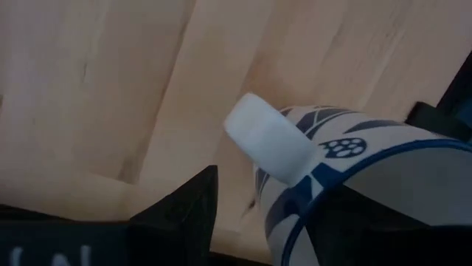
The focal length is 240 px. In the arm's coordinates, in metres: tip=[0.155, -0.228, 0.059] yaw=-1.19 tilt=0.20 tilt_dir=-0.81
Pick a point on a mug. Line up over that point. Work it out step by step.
Mug: pixel (338, 158)
Spot straight below the gripper: (259, 177)
Error right in the image ~ 0.020 m
Error up in the image ~ 0.019 m
Image right, in the arm's axes = (cos(yaw), sin(yaw)) = (cos(-1.19), sin(-1.19)) = (0.372, -0.928)
Image up, in the arm's axes = (-sin(yaw), cos(yaw)) = (0.928, 0.372)
Move = error right * image right + error up * image up = 0.020 * (0.372, -0.928) + 0.019 * (0.928, 0.372) = (0.025, -0.011) m
Target = tip + move = (0.155, -0.228) + (0.025, -0.011) = (0.180, -0.239) m
Length of the move = sqrt(0.025**2 + (-0.011)**2) = 0.027 m
Lined up before moving (within 0.02 m)? 0.027 >= 0.02, so no
